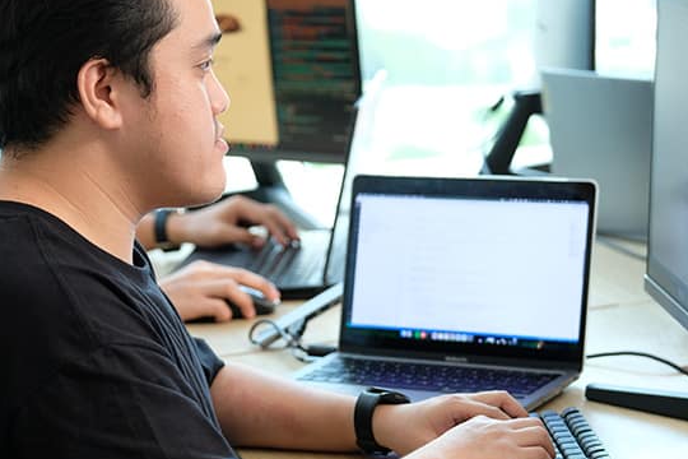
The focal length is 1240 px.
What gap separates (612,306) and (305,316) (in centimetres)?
47

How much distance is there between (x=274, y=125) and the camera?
2.43m

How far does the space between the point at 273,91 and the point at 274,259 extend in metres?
0.40

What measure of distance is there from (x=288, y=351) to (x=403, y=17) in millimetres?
1751

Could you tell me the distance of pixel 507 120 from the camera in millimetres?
2270

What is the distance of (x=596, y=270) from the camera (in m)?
2.06

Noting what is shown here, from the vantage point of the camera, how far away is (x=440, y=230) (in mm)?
1655

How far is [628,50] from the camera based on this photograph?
2594 mm

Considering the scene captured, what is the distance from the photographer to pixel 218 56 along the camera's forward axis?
2426 mm

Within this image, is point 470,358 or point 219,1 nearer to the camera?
point 470,358

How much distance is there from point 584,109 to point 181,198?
1042 mm

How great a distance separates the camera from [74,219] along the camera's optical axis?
120 cm

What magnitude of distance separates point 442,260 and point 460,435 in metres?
0.41

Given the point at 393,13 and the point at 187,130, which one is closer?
the point at 187,130

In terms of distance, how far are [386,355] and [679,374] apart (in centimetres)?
38

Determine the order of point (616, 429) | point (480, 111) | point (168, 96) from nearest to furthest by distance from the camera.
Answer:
point (168, 96) < point (616, 429) < point (480, 111)

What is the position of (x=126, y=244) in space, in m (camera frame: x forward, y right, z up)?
(1.27, -0.22, -0.02)

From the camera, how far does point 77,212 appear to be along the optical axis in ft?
3.96

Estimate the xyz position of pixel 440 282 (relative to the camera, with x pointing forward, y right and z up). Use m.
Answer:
(1.64, 0.13, -0.07)

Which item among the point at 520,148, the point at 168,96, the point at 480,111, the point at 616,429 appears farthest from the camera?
the point at 480,111

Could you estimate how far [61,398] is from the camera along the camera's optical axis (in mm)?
1051

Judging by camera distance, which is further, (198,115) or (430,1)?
(430,1)

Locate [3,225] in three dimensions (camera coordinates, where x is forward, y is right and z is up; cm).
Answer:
(115, -32, 0)
